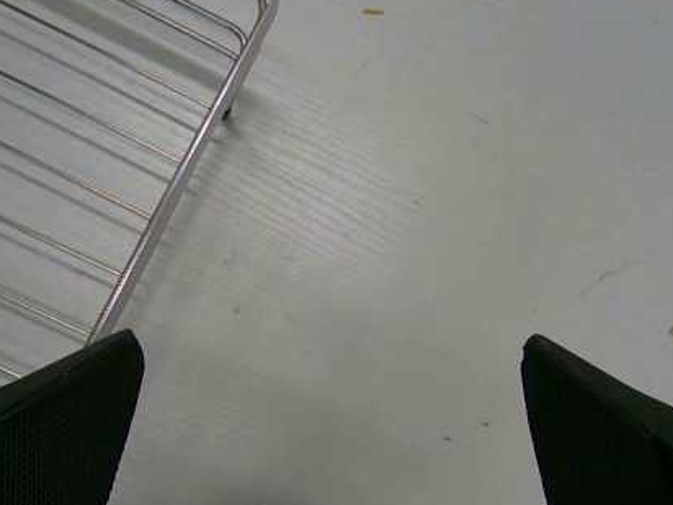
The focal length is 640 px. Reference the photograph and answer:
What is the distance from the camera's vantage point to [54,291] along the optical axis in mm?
318

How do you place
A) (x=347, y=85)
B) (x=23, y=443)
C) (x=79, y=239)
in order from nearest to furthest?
(x=23, y=443)
(x=79, y=239)
(x=347, y=85)

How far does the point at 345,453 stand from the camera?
1.061 feet

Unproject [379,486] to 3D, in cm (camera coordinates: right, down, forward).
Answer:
(2.2, 12.0, 32.3)

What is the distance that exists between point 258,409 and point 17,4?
23.9 cm

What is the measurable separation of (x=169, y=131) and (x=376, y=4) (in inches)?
5.22

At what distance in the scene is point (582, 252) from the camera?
352 mm

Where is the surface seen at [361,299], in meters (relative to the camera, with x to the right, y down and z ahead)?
(0.014, 0.025, 0.334)

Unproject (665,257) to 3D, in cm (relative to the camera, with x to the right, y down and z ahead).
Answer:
(18.8, 0.3, 35.7)

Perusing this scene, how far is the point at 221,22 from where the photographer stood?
1.122 feet

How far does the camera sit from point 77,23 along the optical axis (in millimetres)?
335

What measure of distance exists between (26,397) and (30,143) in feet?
0.850

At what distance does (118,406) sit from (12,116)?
0.245 meters

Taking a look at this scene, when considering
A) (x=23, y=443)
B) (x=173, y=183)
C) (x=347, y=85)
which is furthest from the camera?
(x=347, y=85)

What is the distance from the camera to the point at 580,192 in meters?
0.356

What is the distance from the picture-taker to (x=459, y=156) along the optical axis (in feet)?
1.148

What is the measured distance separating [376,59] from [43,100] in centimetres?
17.3

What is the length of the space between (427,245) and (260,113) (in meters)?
0.112

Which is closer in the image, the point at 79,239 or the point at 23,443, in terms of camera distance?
the point at 23,443

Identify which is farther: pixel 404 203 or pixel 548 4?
pixel 548 4

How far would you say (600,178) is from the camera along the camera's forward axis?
14.10 inches

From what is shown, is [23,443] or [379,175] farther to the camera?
[379,175]

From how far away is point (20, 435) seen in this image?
3.79 inches
